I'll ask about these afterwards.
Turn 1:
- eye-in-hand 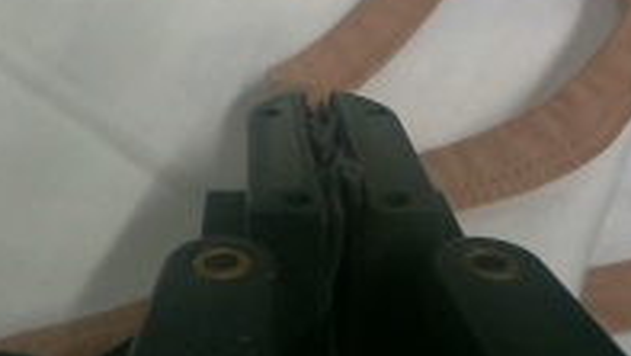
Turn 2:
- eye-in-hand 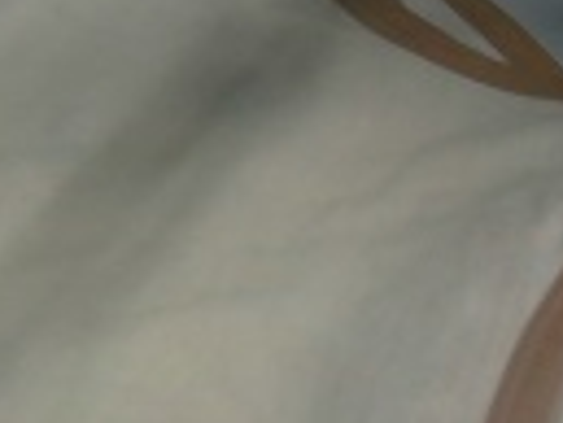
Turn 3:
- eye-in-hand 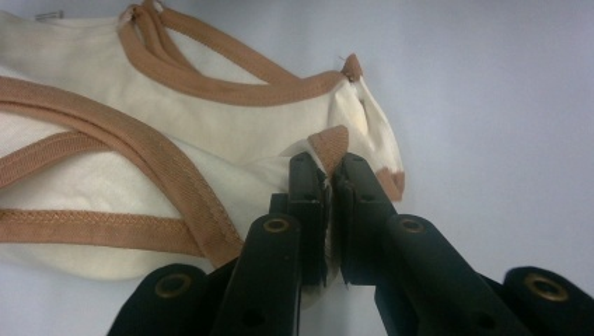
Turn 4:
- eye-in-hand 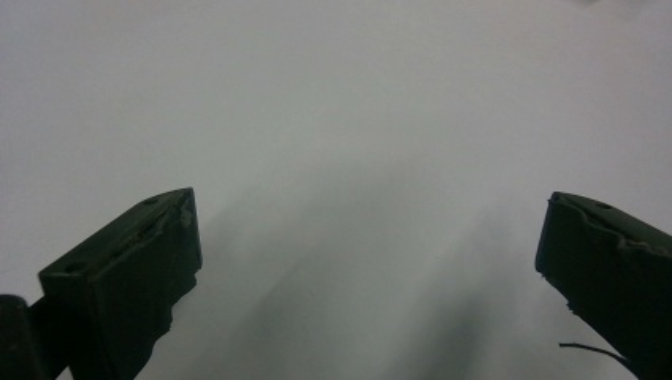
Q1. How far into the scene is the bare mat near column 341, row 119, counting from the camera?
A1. 6.2 inches.

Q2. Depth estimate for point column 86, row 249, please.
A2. 2.5 inches.

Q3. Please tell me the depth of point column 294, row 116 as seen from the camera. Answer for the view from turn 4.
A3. 6.3 inches.

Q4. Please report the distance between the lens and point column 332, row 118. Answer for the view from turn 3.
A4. 5.5 inches.

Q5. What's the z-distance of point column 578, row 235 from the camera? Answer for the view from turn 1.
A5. 4.4 inches.

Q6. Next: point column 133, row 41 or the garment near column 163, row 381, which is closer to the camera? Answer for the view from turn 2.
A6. The garment near column 163, row 381.

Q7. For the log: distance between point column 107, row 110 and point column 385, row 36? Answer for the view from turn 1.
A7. 2.0 inches.

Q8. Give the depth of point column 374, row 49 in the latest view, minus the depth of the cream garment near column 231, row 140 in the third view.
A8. 1.0 inches.

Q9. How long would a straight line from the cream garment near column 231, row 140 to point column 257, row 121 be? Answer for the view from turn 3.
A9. 0.6 inches.

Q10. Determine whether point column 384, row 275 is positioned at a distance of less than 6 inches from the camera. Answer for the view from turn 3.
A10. Yes.

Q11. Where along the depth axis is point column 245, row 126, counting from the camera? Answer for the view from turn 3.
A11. 6.1 inches.

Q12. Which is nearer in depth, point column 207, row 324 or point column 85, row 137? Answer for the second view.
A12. Point column 207, row 324.

